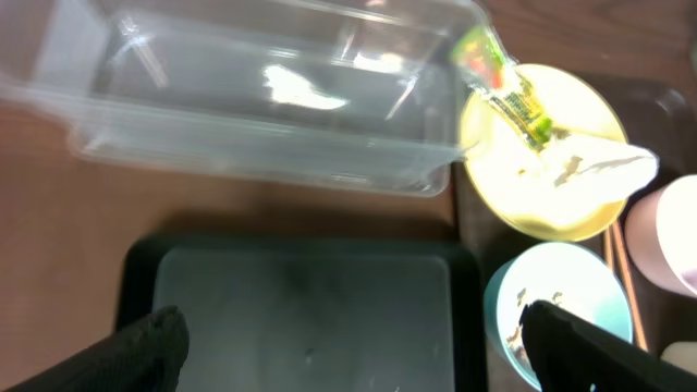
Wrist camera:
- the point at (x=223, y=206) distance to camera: 11.9 inches.
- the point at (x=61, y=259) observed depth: 10.7 inches.
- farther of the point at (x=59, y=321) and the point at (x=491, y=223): The point at (x=491, y=223).
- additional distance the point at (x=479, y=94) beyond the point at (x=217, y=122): 5.2 inches.
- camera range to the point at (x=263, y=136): 9.3 inches.
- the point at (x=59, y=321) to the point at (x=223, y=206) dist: 5.7 inches.
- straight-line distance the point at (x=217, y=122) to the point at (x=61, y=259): 7.1 inches.
